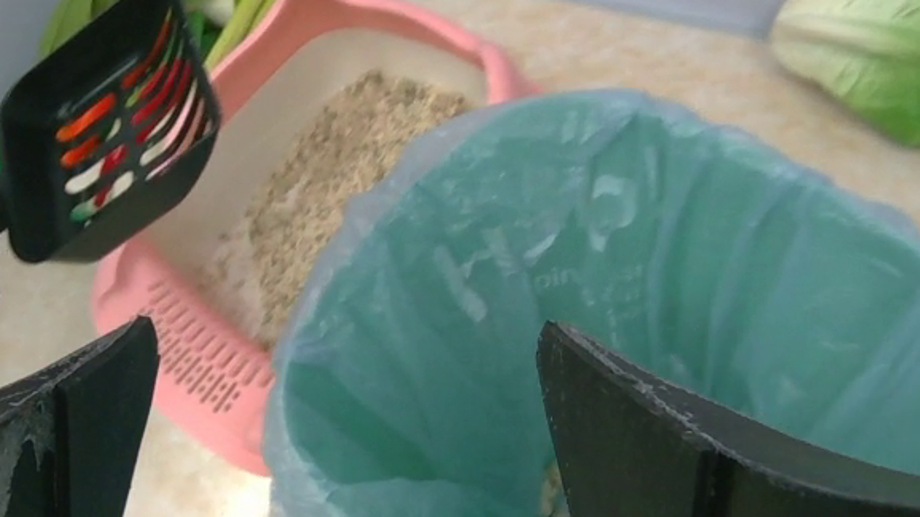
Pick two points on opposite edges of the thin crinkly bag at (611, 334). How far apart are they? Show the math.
Real size ≈ 24.8 cm
Edge pixels: (266, 457), (913, 228)
Size in pixels = √((913 − 266)² + (457 − 228)²) = 686 px
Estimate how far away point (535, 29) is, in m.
0.667
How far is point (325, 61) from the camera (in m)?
0.639
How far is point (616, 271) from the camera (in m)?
0.348
